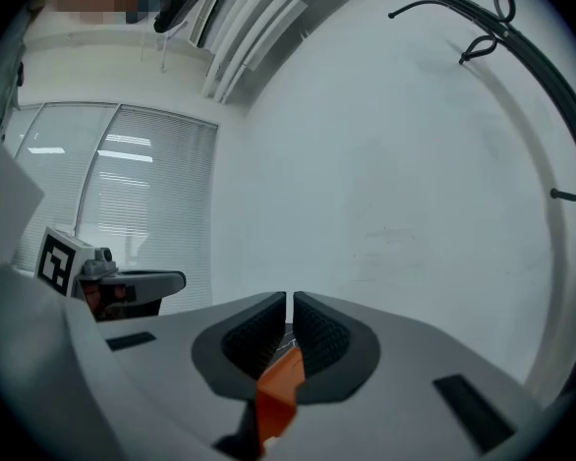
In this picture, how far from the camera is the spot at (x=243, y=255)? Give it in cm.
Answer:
About 124.2cm.
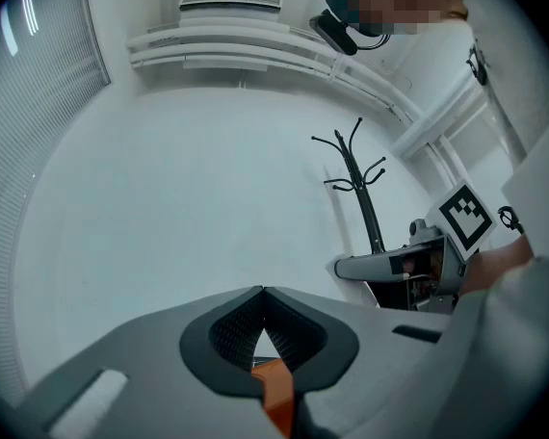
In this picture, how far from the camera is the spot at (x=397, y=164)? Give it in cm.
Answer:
About 127.5cm.
